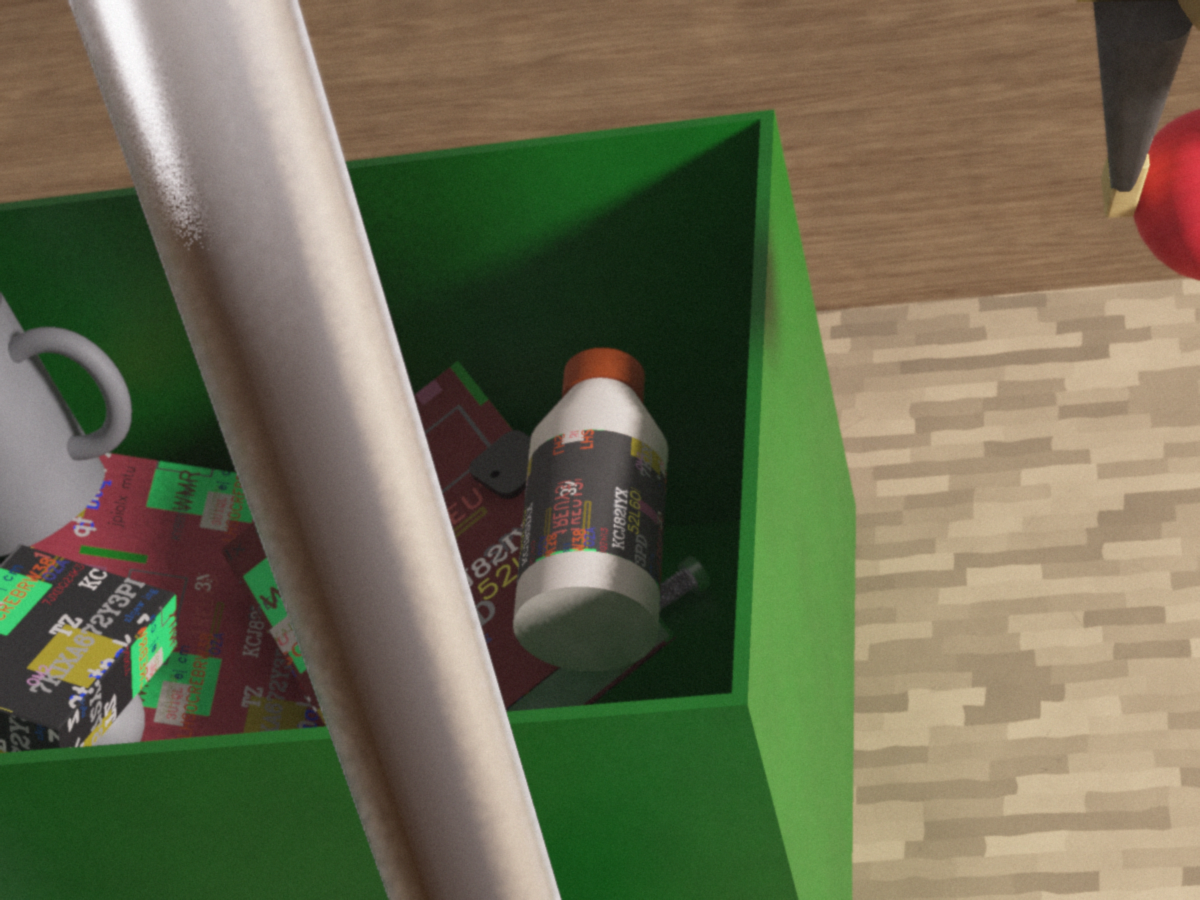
**Question:** How much greater is the camera distance to the spot at pixel 715,412 than to the bottle near 593,521?
**Answer:** Approximately 0.22 m.

**Question:** Length of the straight line joining the mug near 48,432 and the box near 74,648?
**Answer:** Close to 0.13 m.

**Question:** please estimate depth for the mug near 48,432
**Answer:** Approximately 1.15 m.

